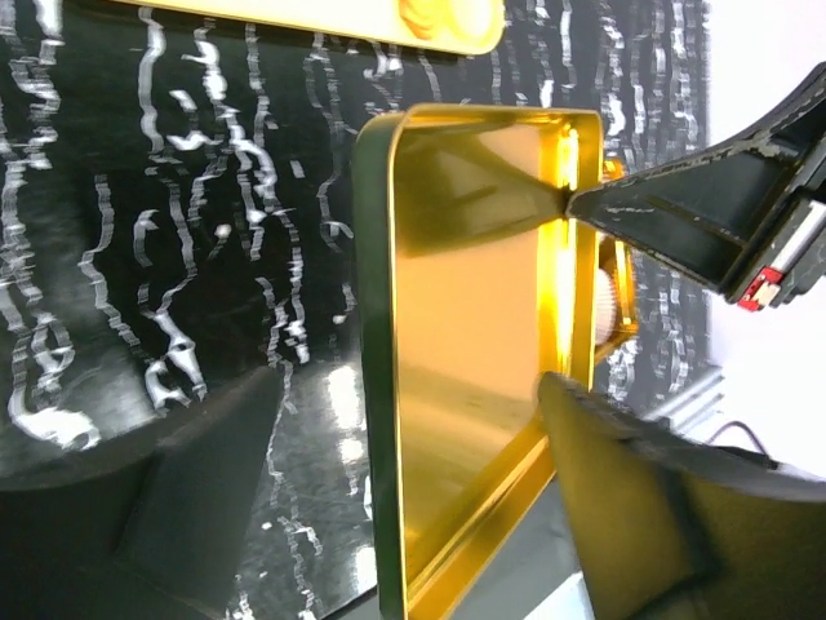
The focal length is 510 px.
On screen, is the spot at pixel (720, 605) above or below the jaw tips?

below

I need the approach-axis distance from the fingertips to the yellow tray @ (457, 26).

31.3cm

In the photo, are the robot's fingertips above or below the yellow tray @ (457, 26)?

below

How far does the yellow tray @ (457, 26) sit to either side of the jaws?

right: 3.1cm

